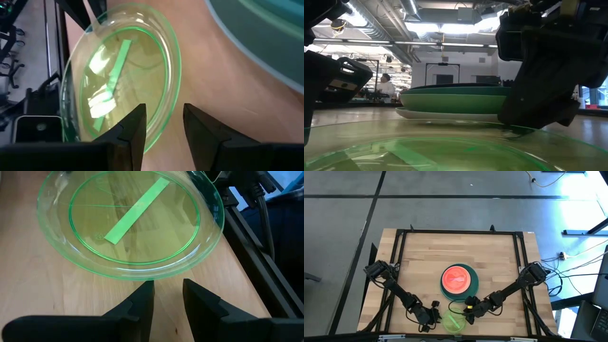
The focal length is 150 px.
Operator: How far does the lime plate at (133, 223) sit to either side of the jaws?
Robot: 2.8 centimetres to the left.
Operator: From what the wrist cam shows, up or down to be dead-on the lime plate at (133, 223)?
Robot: Up.
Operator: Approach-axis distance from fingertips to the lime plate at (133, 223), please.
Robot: 4.0 centimetres.
